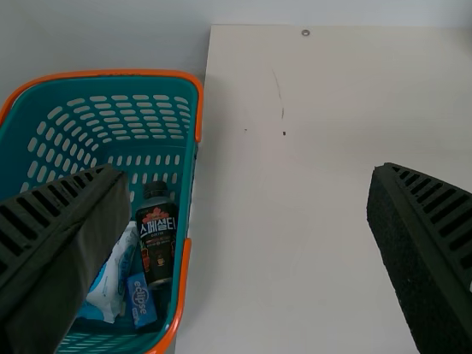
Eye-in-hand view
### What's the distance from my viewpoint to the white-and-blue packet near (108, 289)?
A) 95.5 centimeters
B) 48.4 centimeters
B

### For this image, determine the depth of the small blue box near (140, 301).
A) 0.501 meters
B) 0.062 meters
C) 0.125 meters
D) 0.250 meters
A

